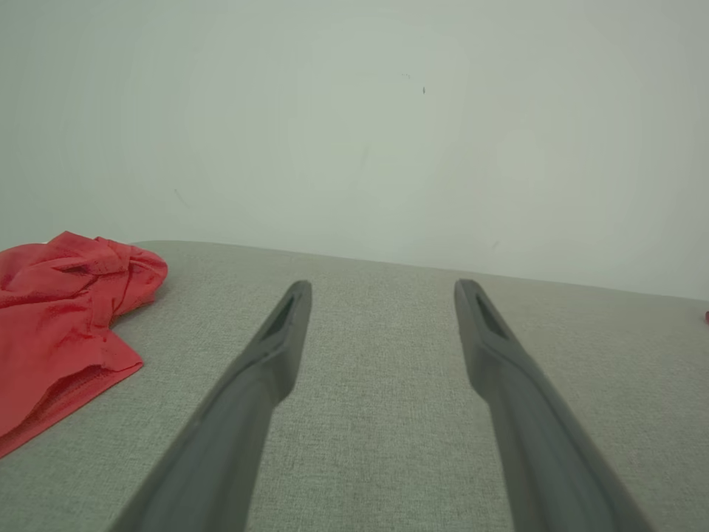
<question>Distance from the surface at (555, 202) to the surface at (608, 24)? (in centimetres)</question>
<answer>Straight line: 28.0 centimetres.</answer>
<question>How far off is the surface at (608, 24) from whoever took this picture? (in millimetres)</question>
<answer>520 millimetres or so.</answer>
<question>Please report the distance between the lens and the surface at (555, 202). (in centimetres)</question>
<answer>Its depth is about 62.6 centimetres.</answer>
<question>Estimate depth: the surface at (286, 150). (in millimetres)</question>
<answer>Roughly 610 millimetres.</answer>
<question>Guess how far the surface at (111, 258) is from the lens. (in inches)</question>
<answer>Depth: 12.2 inches.</answer>
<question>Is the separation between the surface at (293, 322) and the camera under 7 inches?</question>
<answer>yep</answer>
